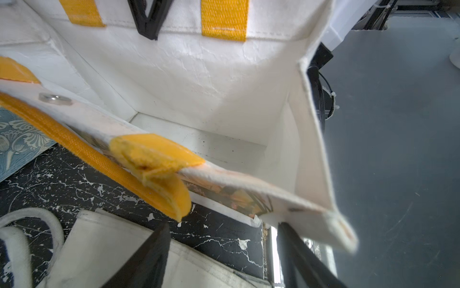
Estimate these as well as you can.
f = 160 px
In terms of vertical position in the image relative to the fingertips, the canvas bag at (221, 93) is further up.
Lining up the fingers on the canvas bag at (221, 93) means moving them 0 centimeters left and 5 centimeters up.
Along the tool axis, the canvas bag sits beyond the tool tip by 13 centimeters.
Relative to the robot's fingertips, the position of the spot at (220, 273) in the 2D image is lower.
